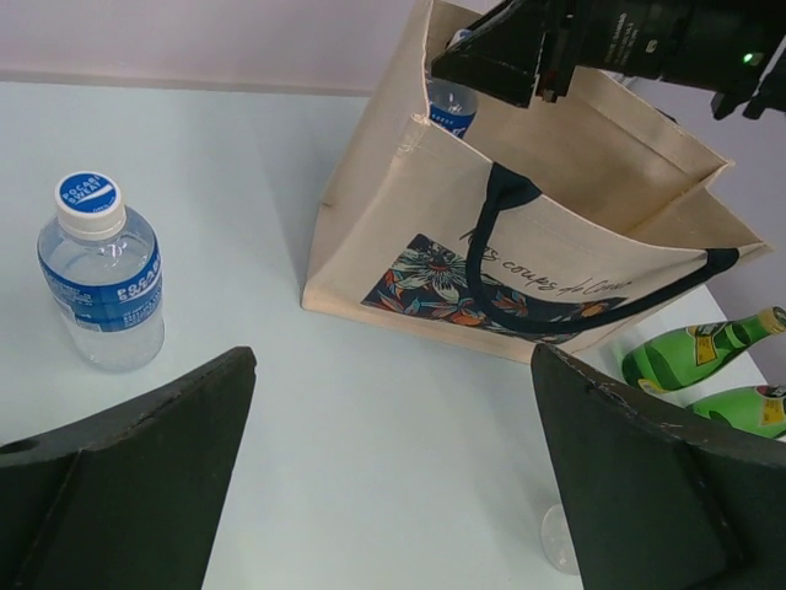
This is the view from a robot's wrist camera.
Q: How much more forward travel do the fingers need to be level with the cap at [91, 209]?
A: about 10.3 cm
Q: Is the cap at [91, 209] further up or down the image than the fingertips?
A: up
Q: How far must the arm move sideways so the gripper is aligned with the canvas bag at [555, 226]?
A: 11.1 cm to the right
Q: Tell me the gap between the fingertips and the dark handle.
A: about 19.6 cm
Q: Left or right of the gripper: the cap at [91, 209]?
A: left
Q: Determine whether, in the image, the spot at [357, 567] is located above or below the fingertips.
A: below
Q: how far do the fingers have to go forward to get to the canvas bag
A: about 16.6 cm
